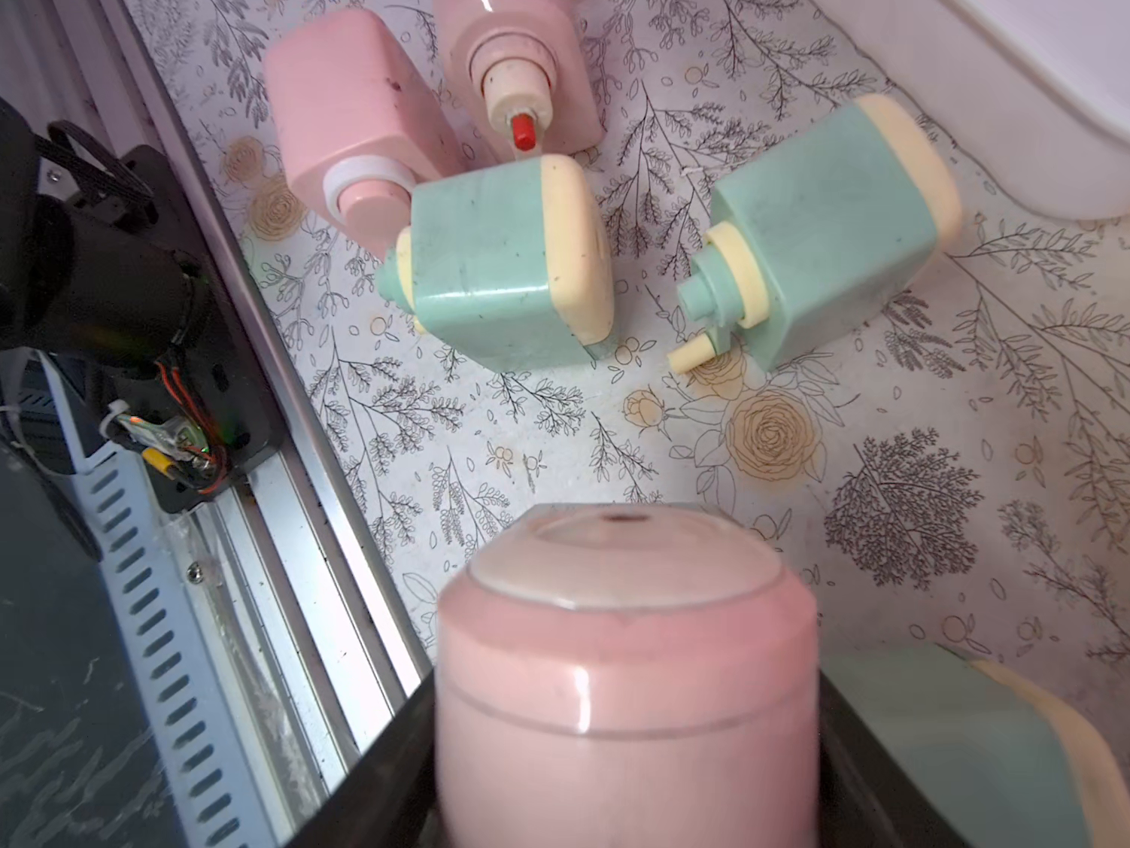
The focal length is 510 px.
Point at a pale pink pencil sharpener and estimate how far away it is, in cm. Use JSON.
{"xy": [627, 676], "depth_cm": 5.9}
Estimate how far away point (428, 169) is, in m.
0.21
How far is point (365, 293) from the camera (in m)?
0.27
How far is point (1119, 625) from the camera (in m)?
0.19
